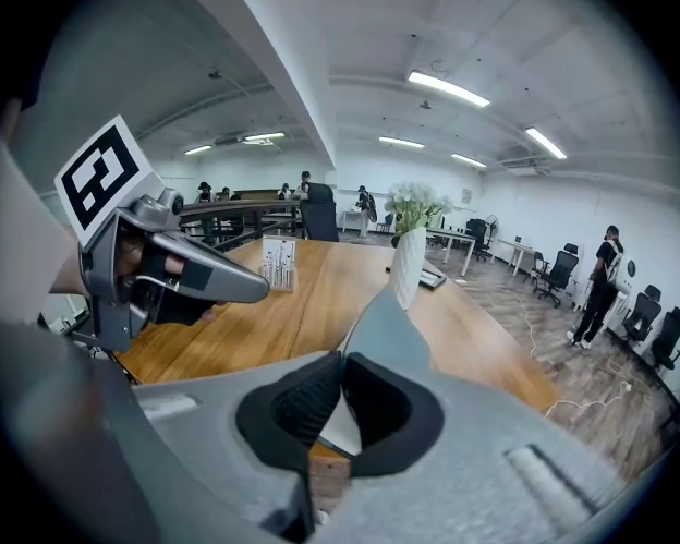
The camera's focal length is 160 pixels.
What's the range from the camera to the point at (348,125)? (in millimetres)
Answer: ~3785 millimetres
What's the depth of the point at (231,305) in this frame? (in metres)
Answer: ~0.353 metres
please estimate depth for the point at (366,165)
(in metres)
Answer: ~4.686 metres
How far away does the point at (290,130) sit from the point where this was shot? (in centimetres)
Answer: ~384.0 centimetres
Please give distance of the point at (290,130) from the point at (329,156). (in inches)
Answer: ~71.0 inches
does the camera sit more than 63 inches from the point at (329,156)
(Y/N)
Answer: Y
